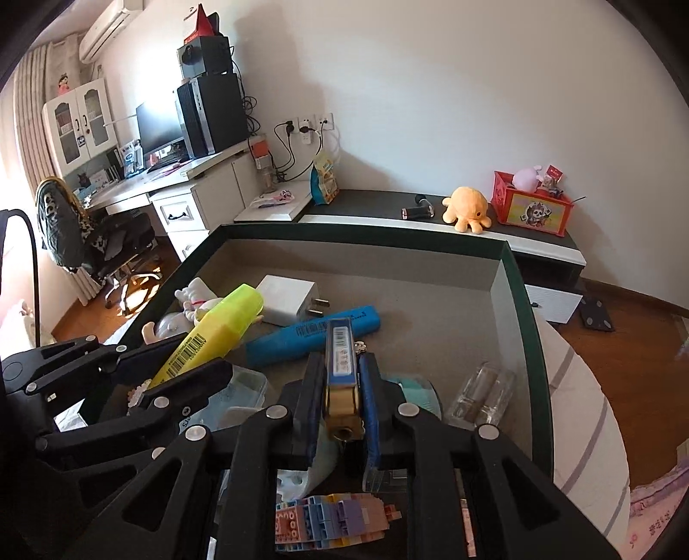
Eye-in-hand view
Camera distance of the spot at pixel column 231, row 217?
(A) 593 mm (B) 1051 mm
(B) 1051 mm
Camera distance of the spot at pixel column 342, row 252?
(A) 164 mm (B) 348 mm (C) 239 mm (D) 112 mm
(C) 239 mm
Camera distance of the spot at pixel column 178, row 315?
(A) 382 mm (B) 81 mm (C) 176 mm
(C) 176 mm
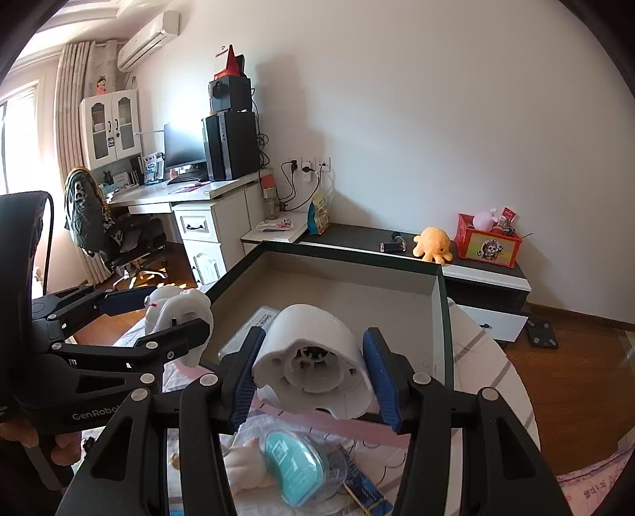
Camera distance of the spot at pixel column 380, row 233?
(A) 1284 mm (B) 549 mm (C) 840 mm (D) 359 mm
(A) 1284 mm
Camera distance of the spot at pixel column 430, row 139?
(A) 10283 mm (B) 4724 mm (C) 997 mm (D) 2170 mm
(C) 997 mm
Camera distance of the spot at pixel column 216, row 258?
(A) 1712 mm (B) 803 mm (C) 1173 mm
(C) 1173 mm
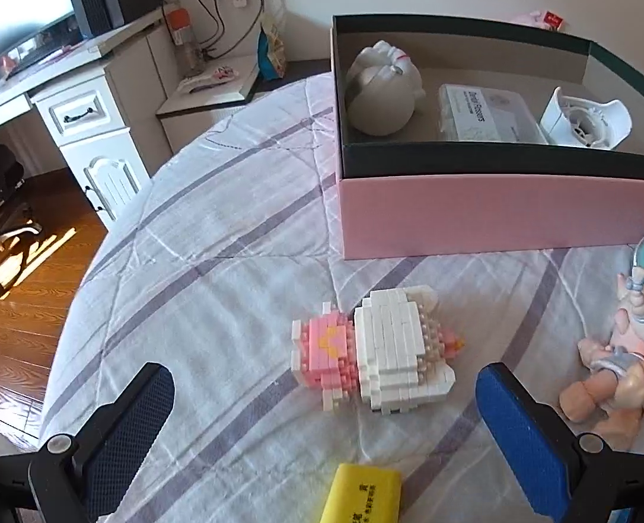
Camera distance of the spot at pixel column 408, row 239?
(A) 88 mm (B) 501 mm (C) 157 mm (D) 280 mm
(C) 157 mm
Camera distance of the spot at pixel column 107, row 476?
(A) 63 mm (B) 32 mm (C) 121 mm (D) 235 mm
(A) 63 mm
Camera distance of the spot at pixel column 164, row 221?
(A) 102 mm (B) 193 mm
(B) 193 mm
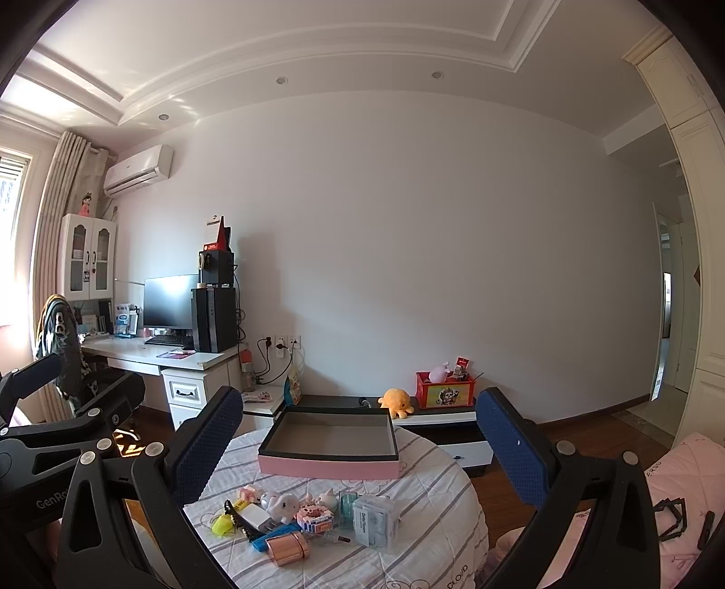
Camera distance of the spot at pixel column 380, row 323?
(A) 1714 mm (B) 1214 mm
(A) 1714 mm
Camera distance of the spot at pixel column 435, row 265?
(A) 2388 mm (B) 1685 mm (C) 3385 mm (D) 4797 mm
(B) 1685 mm
Camera distance of the spot at pixel column 548, row 115?
(A) 1503 mm (B) 2636 mm
(A) 1503 mm
